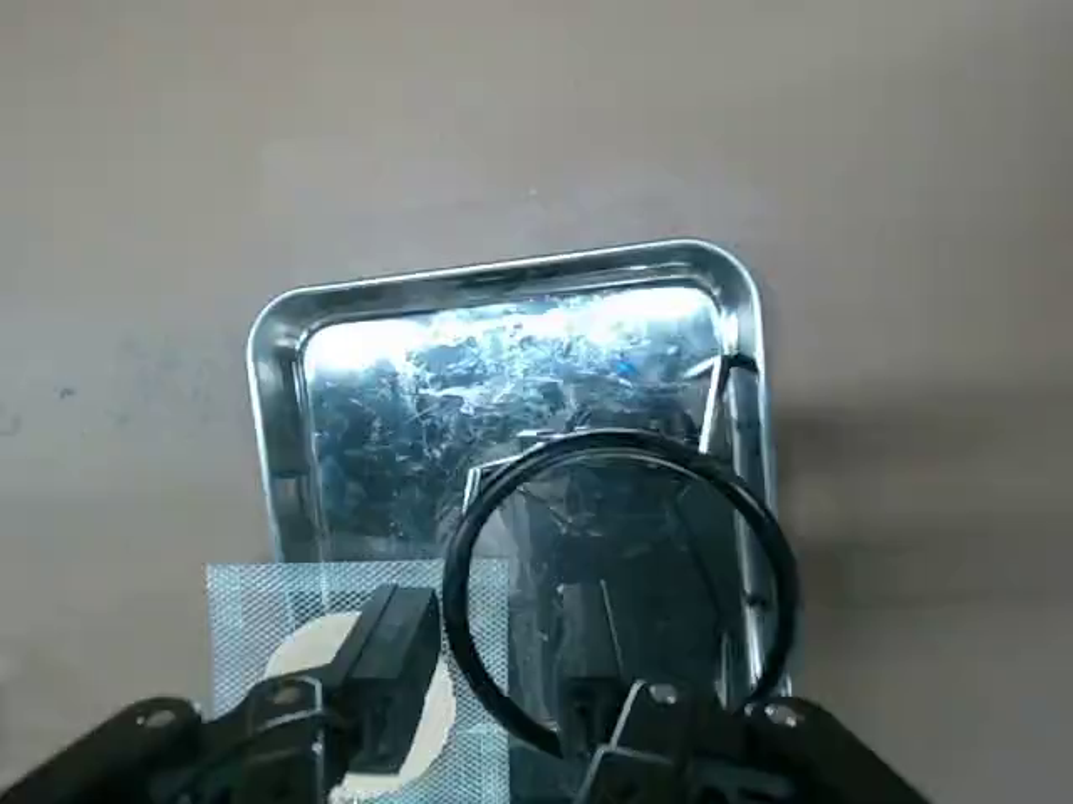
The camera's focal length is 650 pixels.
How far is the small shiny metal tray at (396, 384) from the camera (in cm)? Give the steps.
Real size ≈ 20.5 cm
Edges: (257, 437), (764, 370)
Size in the image = √((764 - 257)² + (437 - 370)²) = 511 px
Depth = focal length · real size / size in the image = 650 · 20.5 / 511 = 26.1 cm
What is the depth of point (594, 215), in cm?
26.2
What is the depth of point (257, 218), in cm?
28.3
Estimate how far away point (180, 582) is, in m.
0.302
